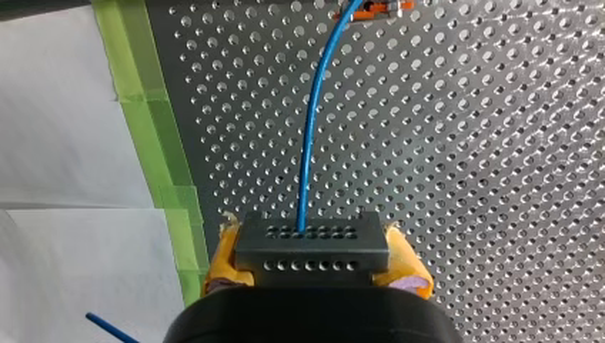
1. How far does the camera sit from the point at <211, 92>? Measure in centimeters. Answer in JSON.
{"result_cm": 41}
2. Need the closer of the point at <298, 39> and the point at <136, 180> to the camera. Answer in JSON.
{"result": "point at <298, 39>"}
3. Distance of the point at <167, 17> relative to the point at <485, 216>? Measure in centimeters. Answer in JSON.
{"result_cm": 36}
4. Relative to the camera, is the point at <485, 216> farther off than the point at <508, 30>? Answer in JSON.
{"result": true}
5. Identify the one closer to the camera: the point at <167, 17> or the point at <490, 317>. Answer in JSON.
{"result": "point at <167, 17>"}
